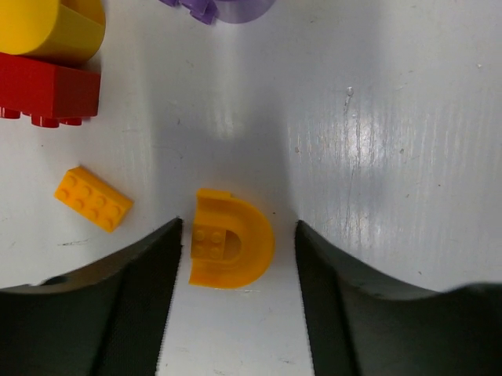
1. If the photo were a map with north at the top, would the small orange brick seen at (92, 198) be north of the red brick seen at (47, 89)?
no
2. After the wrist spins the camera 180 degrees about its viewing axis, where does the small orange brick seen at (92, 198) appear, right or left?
right
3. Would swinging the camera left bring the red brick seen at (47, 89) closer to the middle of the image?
yes
